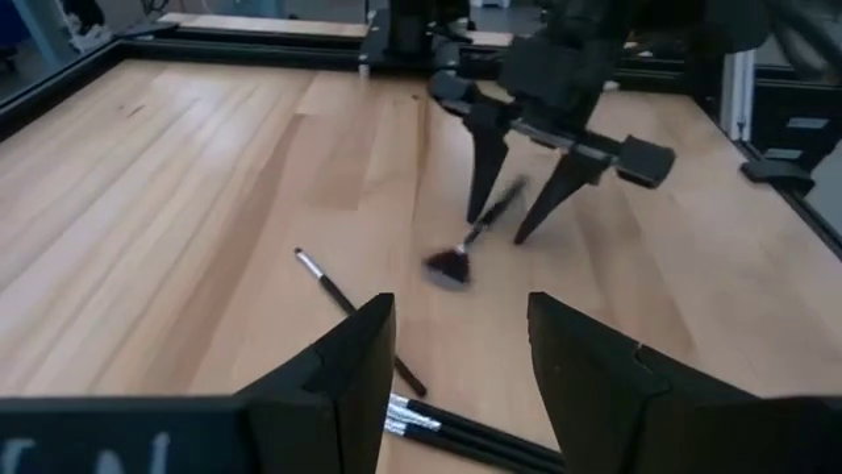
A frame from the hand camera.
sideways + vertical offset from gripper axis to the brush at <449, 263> Move 0.3 in right and 2.5 in down.
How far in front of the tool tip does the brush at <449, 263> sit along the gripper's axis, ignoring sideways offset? About 7.2 in along the axis.
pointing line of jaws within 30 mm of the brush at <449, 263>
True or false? false
